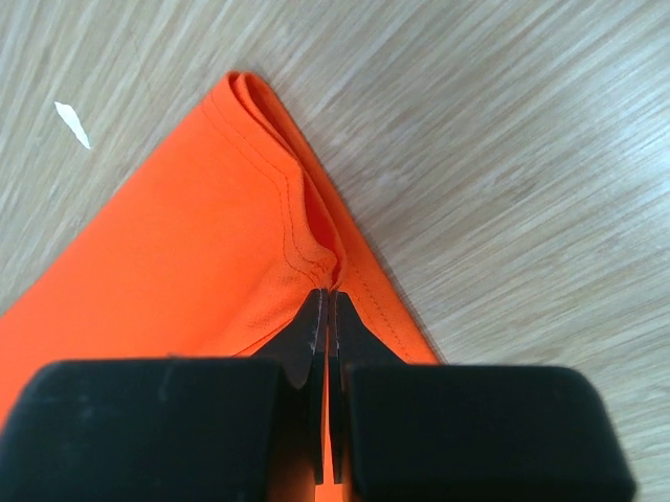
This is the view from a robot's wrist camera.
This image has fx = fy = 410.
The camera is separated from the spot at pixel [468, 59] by 14 centimeters.
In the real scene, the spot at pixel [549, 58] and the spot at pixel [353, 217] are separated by 9 centimeters, point to point.
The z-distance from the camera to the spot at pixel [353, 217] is 17 centimeters.
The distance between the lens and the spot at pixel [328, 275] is 17 centimeters.
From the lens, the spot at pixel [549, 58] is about 13 centimeters away.
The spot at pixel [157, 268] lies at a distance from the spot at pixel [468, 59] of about 18 centimeters.
